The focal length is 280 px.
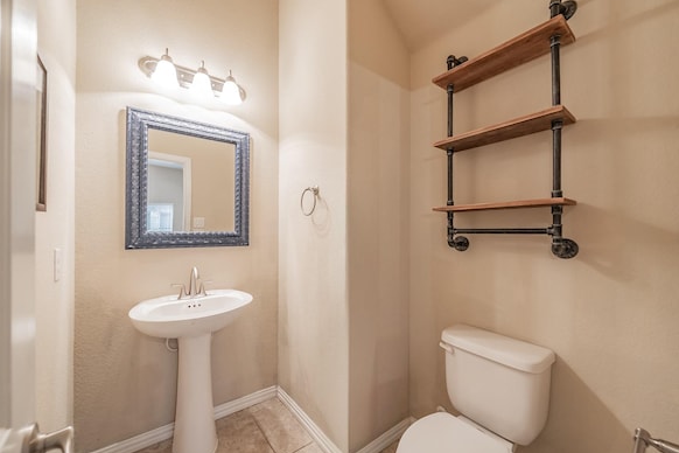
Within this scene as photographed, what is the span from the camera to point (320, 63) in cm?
157

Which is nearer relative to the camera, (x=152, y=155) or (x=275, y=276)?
(x=152, y=155)

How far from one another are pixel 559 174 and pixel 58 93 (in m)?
2.00

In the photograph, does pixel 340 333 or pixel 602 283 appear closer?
pixel 602 283

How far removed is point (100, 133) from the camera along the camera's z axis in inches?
53.8

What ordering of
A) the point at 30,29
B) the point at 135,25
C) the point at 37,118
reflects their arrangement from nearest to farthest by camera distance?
the point at 30,29
the point at 37,118
the point at 135,25

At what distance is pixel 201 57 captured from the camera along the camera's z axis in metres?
1.68

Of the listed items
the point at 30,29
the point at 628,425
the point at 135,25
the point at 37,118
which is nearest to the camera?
the point at 30,29

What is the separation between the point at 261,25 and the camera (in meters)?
1.93

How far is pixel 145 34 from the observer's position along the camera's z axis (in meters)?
1.51

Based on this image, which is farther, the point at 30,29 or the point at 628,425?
the point at 628,425

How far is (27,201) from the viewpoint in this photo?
42 cm

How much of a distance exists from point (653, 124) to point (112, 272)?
7.75ft

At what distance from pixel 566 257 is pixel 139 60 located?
2.26 metres

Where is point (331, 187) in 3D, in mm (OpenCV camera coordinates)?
(-46, -204, 1477)

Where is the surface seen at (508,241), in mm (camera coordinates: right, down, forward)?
(772, 70, 1327)

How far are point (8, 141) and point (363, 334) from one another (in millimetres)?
1391

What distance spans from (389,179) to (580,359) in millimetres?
1122

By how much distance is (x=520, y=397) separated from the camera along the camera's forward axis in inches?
43.2

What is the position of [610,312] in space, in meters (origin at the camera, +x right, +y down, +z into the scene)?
(1.00, 0.32, 1.08)

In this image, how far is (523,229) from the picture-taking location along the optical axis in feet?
3.91

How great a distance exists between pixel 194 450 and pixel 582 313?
1.89m

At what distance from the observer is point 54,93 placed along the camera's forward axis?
1.02 meters
